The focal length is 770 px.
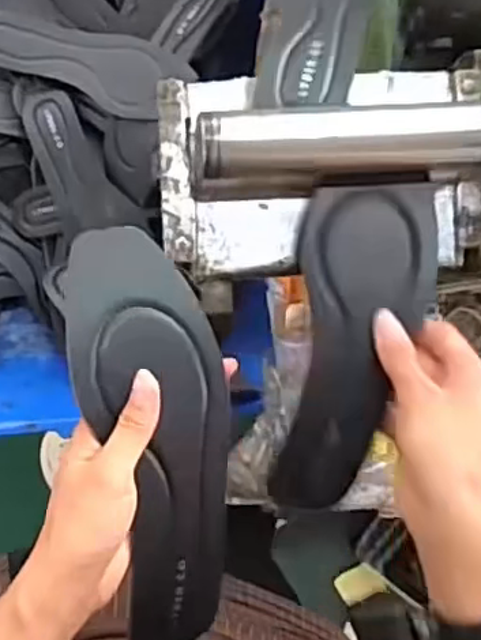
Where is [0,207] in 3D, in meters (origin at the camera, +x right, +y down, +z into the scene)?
(-0.273, -0.127, 0.854)

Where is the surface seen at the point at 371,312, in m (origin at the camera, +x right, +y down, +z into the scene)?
(0.076, -0.003, 0.471)

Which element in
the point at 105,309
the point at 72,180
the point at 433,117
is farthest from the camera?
the point at 72,180

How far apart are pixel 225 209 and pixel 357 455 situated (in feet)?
0.569

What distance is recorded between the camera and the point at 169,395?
405 mm

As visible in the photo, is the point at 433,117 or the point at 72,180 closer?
the point at 433,117

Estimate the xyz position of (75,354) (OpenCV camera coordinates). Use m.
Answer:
(-0.085, 0.018, 0.386)

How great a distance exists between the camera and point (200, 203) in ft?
1.564

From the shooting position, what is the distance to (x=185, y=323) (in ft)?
1.339

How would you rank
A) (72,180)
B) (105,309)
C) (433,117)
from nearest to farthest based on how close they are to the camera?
(105,309) < (433,117) < (72,180)

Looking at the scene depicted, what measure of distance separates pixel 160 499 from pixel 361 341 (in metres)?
0.156

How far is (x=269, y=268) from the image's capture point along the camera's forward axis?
0.483 m

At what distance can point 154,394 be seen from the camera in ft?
1.266

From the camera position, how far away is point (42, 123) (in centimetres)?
80.5

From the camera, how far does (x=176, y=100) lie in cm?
47.2

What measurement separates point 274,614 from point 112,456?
0.337 m

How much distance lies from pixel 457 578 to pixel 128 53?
618 mm

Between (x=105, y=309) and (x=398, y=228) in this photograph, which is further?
(x=398, y=228)

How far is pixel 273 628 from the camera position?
61.3cm

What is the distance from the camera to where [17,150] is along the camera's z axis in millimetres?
853

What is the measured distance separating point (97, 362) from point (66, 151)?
0.467 meters

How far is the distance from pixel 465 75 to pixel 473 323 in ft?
0.928
